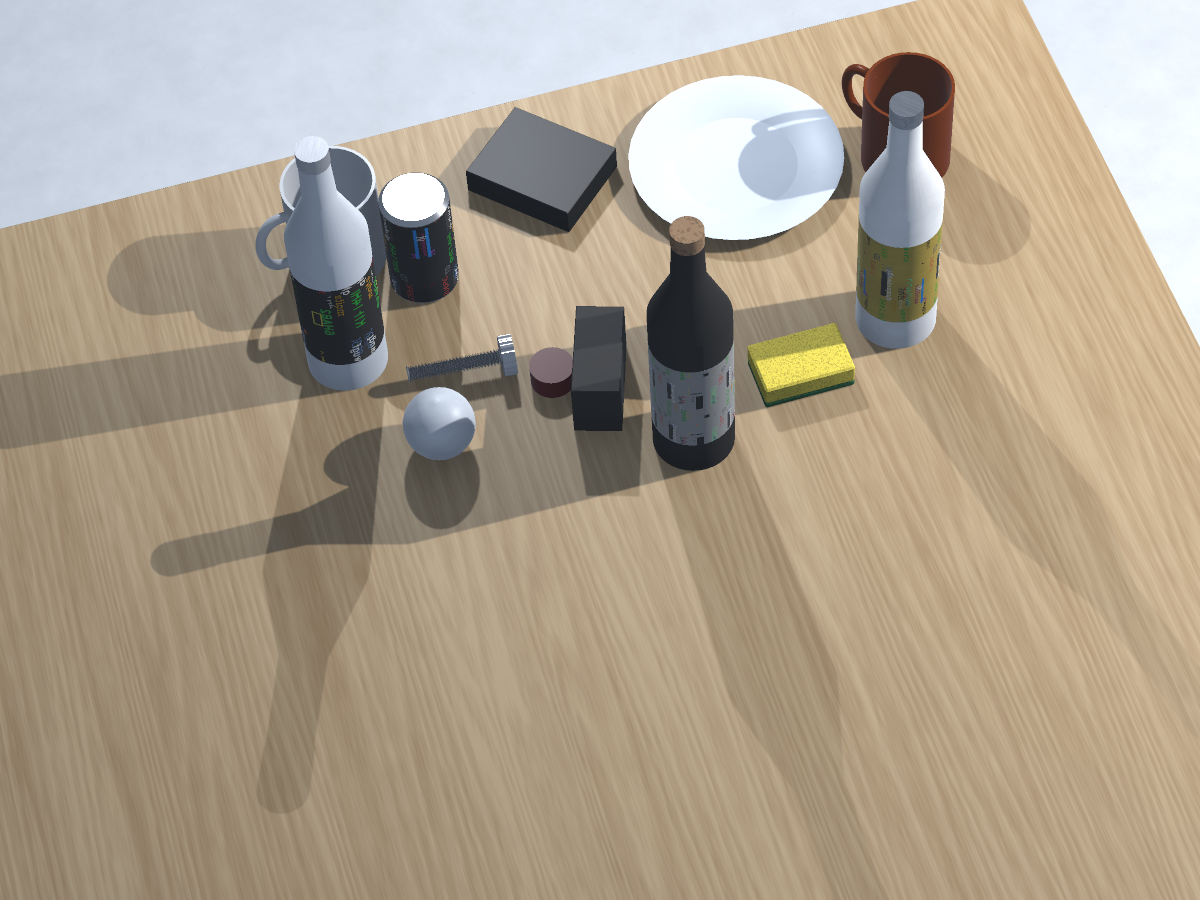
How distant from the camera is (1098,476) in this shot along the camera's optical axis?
2.95 meters

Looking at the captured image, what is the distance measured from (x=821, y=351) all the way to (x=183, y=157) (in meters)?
1.33

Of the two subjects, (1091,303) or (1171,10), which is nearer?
(1091,303)

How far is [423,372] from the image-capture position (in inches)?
118.88

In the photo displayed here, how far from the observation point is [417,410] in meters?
2.95

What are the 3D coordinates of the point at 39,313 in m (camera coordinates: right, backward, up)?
(-0.536, -3.108, 0.131)

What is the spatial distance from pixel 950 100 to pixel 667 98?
298 millimetres

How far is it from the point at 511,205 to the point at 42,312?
0.46 m

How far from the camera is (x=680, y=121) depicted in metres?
3.20

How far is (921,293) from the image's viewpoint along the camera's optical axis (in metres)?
2.98

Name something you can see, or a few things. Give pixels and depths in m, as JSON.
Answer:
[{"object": "bottle", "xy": [333, 277], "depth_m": 2.902}, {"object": "box", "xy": [541, 169], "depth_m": 3.147}]

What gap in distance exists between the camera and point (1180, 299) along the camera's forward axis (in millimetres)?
3887

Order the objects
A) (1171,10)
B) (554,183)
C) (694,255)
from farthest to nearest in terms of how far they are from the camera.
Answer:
(1171,10) > (554,183) > (694,255)

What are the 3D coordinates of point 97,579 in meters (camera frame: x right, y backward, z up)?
(-0.453, -2.928, -0.117)

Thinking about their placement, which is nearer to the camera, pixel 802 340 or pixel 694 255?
pixel 694 255

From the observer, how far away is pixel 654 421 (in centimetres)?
294.6

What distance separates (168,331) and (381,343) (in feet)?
0.71

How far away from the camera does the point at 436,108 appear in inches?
161.95
